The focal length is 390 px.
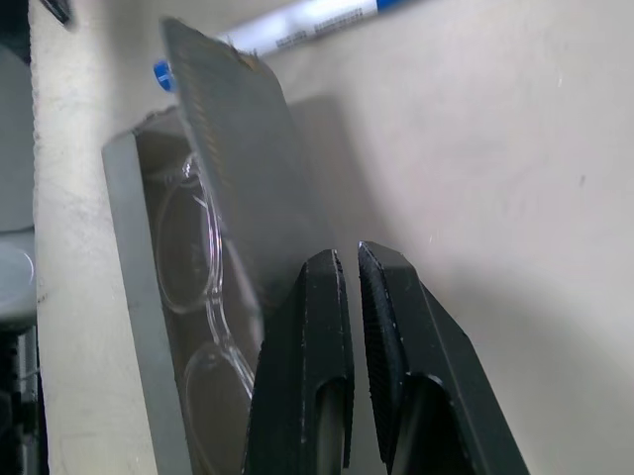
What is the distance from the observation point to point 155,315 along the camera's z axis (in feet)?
0.379

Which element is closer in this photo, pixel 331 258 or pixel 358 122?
pixel 331 258

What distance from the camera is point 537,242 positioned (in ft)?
0.425

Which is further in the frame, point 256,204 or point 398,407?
point 256,204

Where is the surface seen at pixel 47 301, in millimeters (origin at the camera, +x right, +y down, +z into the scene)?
(-128, 31, 189)

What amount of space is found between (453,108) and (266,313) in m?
0.111

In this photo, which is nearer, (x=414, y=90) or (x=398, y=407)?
(x=398, y=407)

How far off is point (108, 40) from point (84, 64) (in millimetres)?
19

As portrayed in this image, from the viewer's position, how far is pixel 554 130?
0.440 ft

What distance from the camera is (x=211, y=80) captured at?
4.04 inches

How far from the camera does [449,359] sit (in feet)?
0.203

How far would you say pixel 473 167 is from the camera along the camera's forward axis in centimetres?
14.0

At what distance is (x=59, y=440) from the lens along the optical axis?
17.3cm

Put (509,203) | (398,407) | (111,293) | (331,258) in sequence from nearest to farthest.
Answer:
(398,407), (331,258), (509,203), (111,293)

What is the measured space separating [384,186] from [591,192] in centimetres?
6.7

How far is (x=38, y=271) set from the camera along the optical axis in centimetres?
19.3

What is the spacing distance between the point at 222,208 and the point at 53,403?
15.8cm

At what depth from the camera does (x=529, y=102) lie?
138mm

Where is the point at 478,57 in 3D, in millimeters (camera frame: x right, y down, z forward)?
(63, -67, 146)

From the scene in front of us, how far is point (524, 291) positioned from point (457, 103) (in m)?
0.072

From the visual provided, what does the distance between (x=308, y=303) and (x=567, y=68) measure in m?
0.132

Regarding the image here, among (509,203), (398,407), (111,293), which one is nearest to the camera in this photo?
(398,407)

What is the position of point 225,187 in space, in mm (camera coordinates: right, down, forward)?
(-19, -11, 88)
